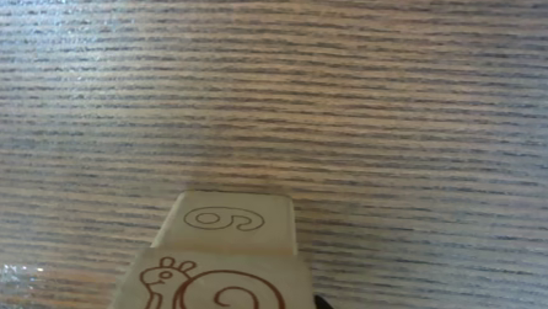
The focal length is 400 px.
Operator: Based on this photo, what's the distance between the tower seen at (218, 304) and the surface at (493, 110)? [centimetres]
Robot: 7.6 cm
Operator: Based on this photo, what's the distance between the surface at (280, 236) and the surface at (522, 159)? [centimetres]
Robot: 6.1 cm
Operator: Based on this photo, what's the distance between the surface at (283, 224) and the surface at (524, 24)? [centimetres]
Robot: 6.7 cm
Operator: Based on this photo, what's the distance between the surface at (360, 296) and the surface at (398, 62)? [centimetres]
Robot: 6.3 cm
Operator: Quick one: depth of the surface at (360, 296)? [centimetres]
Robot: 11.3 cm
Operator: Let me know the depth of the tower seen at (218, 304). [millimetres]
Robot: 62 mm
